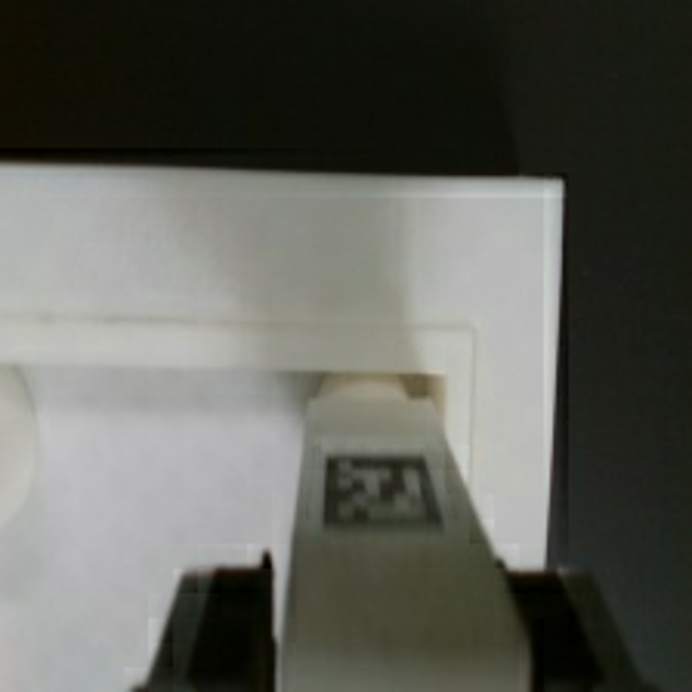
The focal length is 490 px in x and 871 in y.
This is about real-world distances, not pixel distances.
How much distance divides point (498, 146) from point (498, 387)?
4.4 cm

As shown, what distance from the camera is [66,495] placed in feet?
0.480

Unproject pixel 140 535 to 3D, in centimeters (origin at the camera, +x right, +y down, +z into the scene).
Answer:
(-6.4, 3.3, 14.8)

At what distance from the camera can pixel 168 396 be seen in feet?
0.471

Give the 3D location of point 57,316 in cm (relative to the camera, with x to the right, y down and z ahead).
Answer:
(-6.9, -0.3, 11.4)

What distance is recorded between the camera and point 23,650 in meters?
0.152

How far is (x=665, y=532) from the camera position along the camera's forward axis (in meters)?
0.157

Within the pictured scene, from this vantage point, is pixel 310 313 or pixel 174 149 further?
pixel 174 149

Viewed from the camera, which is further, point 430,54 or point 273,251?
point 430,54

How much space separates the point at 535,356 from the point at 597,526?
5.9cm

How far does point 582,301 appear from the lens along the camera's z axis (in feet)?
0.483

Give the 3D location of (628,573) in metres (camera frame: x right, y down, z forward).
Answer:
(0.090, 0.042, 0.159)

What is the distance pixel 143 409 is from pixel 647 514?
0.157 metres

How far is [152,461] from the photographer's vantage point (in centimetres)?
14.6

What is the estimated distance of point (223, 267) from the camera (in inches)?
4.51

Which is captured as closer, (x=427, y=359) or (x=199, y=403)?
(x=427, y=359)

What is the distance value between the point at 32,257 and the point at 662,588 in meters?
0.190

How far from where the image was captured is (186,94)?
13.7 centimetres

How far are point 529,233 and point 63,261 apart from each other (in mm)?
109

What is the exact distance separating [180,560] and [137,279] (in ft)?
0.190

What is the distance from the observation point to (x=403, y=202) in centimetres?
11.4
